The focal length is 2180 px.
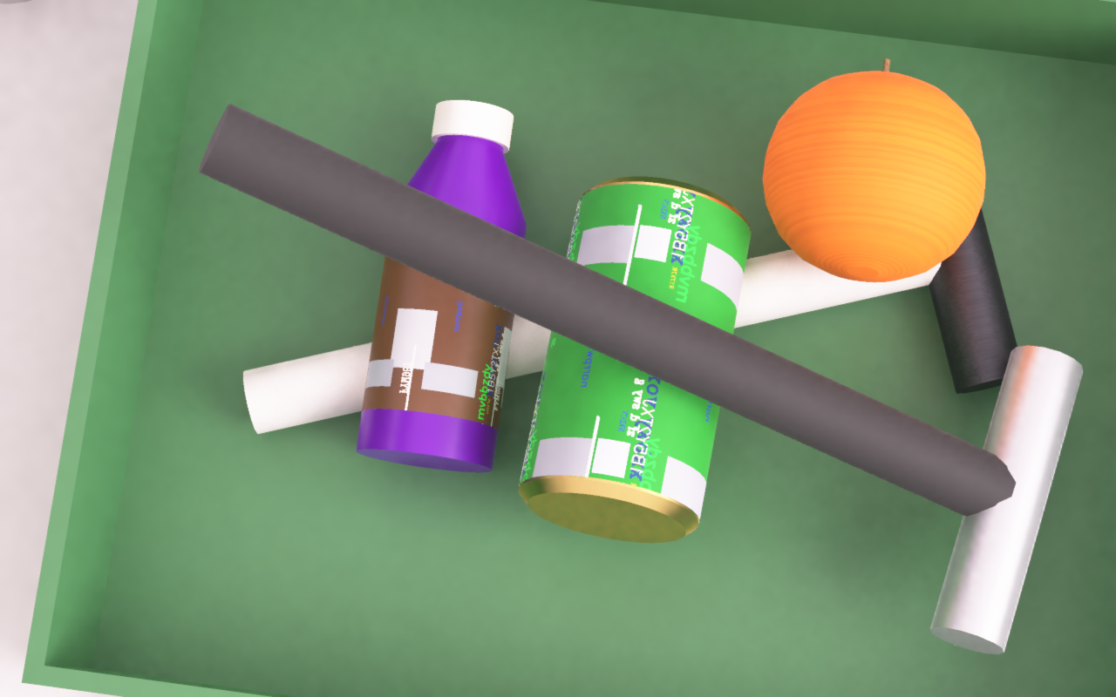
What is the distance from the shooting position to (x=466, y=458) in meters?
0.795

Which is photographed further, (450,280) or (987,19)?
(987,19)

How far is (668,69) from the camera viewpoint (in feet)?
2.831

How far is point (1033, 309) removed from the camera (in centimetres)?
84.4

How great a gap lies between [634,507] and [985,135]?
220mm

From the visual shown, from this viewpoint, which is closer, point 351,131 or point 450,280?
point 450,280

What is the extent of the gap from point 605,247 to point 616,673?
0.538 ft

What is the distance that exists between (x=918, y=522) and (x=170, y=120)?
12.84 inches

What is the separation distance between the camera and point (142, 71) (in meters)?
0.793

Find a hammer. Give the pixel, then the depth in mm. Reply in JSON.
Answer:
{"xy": [704, 361], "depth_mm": 746}

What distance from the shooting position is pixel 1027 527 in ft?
2.551

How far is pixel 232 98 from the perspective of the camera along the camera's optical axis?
86.5 centimetres

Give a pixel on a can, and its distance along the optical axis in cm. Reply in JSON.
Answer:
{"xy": [614, 413], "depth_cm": 76.1}

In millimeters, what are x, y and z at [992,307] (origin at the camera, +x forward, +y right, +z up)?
(819, 163, 15)

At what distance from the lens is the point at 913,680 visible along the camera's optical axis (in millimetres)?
823

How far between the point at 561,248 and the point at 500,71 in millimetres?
76

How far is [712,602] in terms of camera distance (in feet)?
2.720

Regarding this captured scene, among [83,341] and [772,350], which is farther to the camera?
[772,350]

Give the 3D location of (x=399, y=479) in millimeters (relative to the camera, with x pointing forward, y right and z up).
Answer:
(839, -61, -50)
